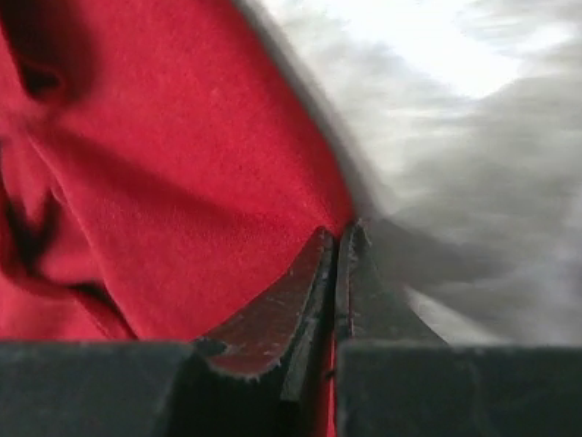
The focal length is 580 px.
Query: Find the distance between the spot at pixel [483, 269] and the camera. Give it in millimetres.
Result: 129 millimetres
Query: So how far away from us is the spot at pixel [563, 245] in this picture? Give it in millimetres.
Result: 114 millimetres
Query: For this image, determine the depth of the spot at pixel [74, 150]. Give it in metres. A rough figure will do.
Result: 0.19 metres
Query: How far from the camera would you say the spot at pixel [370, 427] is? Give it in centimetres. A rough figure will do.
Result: 3 centimetres
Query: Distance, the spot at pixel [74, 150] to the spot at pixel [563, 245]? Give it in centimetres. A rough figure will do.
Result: 15 centimetres
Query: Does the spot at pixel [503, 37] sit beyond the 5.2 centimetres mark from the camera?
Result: Yep
